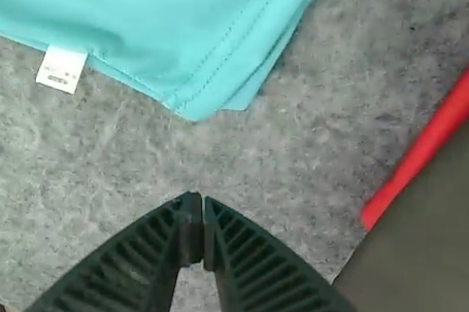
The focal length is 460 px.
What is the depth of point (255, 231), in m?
0.114
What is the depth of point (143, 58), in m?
0.189
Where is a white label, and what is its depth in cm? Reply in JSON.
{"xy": [60, 68], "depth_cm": 18.9}
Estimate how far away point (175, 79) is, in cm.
19.1
